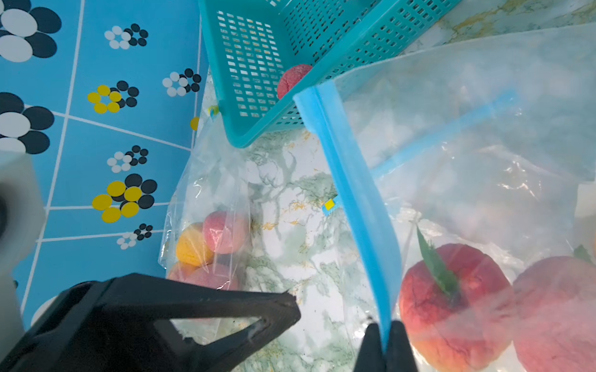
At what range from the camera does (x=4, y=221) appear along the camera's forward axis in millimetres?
135

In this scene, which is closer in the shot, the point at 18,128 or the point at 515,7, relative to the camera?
the point at 515,7

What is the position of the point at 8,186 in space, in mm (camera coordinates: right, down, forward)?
(-93, -1, 132)

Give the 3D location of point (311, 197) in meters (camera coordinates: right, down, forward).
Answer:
(0.023, 0.013, 0.428)

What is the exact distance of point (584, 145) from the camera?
0.685 feet

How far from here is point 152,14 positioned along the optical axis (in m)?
0.644

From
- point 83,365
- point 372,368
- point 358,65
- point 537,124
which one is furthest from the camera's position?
point 358,65

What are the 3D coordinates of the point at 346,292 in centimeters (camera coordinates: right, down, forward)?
(6.0, 11.6, 37.7)

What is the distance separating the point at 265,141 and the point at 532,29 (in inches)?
14.66

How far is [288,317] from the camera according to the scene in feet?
0.536

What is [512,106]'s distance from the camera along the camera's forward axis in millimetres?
247

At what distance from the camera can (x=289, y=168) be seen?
46.2 cm

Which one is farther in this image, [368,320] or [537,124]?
[368,320]

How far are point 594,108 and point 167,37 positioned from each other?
2.284 feet

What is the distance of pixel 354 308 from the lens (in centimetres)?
36.9

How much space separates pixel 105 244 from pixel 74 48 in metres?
0.322

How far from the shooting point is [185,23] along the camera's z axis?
0.677 m

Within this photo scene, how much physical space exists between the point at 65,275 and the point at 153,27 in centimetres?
43.7

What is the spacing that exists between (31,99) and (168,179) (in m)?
0.232

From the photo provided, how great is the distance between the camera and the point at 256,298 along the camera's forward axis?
0.521ft

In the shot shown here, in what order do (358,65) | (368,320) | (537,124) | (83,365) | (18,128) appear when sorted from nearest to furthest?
1. (83,365)
2. (537,124)
3. (358,65)
4. (368,320)
5. (18,128)

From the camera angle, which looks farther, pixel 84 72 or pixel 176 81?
pixel 176 81

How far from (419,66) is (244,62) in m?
0.238
